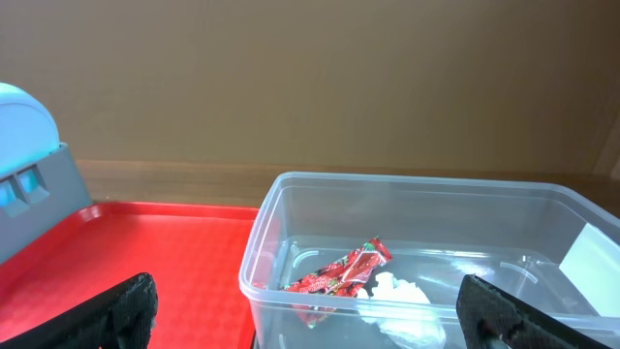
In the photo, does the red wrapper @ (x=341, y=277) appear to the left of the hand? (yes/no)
no
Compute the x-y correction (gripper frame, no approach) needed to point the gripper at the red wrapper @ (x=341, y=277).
right: 1.3 inches, then down: 6.3 inches
